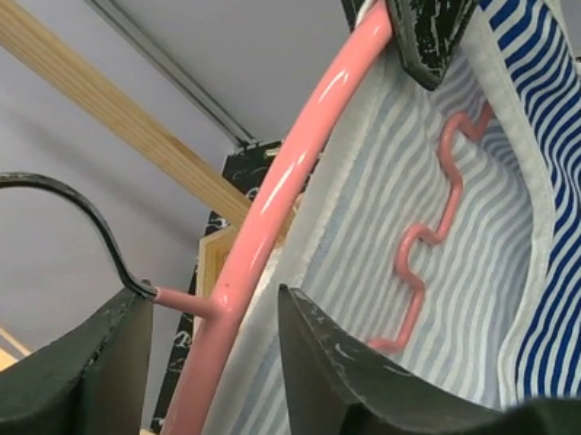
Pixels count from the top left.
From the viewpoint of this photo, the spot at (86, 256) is 0.804 metres away.
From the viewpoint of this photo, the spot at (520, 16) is 0.214 metres away.
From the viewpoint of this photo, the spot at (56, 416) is 0.063 metres away.
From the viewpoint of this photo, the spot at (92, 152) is 0.839 metres away.
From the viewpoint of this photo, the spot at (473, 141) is 0.241 metres away.
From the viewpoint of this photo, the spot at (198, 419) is 0.140 metres away.
